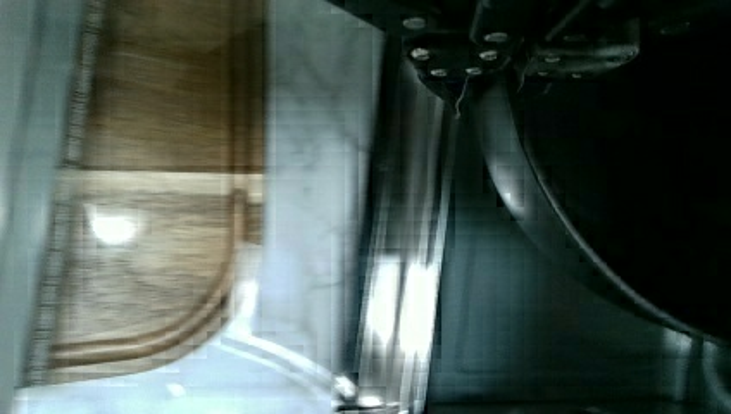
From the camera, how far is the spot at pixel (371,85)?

0.284 metres.

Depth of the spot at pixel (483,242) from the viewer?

0.276 metres.

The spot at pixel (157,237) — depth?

0.231 metres.

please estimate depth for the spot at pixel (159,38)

0.231 metres.

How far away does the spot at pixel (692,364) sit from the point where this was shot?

0.327 metres.

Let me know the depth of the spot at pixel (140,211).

0.228 metres.

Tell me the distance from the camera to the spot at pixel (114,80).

0.224 metres.

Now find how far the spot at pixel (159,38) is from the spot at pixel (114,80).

0.026 metres.

